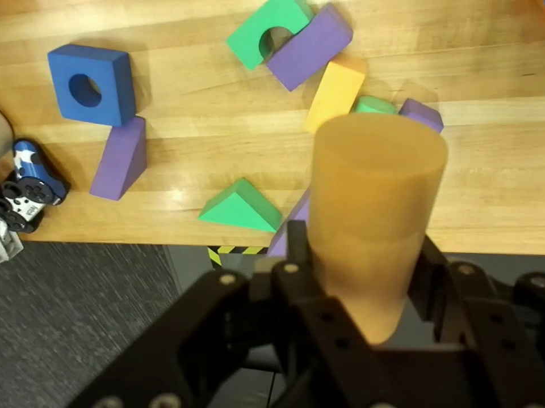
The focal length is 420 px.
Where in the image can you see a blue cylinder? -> I can't answer that: there isn't a blue cylinder in the photo.
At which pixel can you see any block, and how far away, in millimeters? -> 378,209, 115 mm
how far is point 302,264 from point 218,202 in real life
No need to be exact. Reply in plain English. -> As the crow flies, point 218,202 to point 302,264 is 413 mm.
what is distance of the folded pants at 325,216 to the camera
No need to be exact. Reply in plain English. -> The camera can't see the folded pants from here.
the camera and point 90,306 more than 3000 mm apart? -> No
